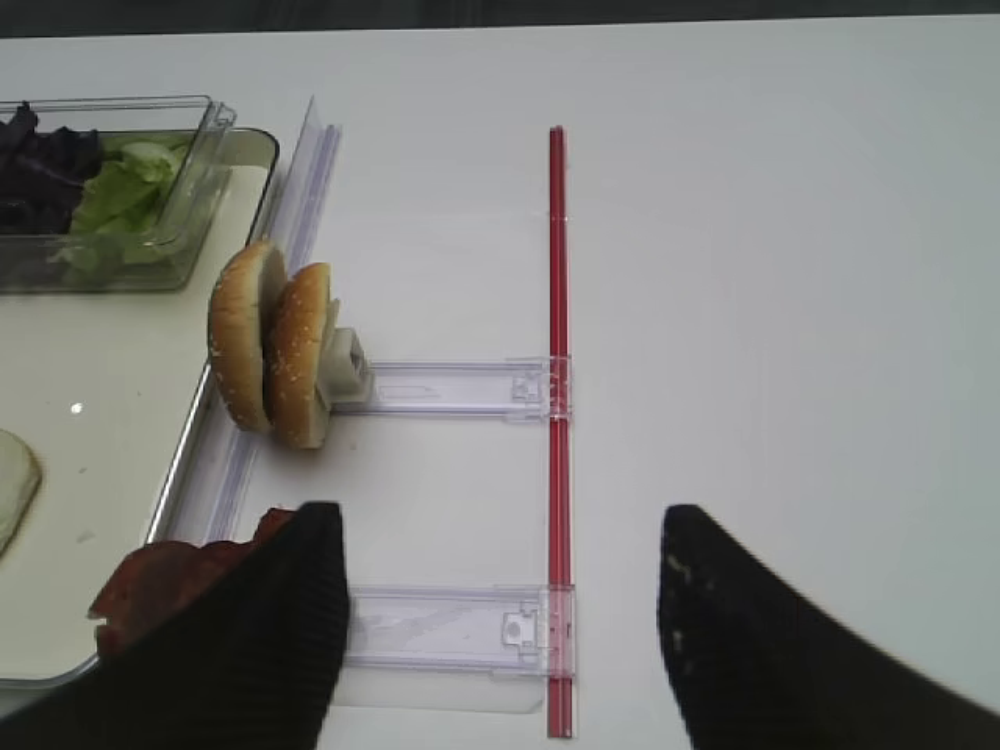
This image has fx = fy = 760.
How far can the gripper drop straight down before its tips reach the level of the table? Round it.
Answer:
23 cm
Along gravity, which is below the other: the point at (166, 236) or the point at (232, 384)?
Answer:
The point at (166, 236)
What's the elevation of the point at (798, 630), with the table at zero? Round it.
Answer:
26 cm
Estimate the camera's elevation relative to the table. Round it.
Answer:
34 cm
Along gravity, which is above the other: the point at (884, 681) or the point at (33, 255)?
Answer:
The point at (884, 681)
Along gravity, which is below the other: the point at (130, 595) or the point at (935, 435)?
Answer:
The point at (935, 435)
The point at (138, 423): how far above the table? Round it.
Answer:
0 cm
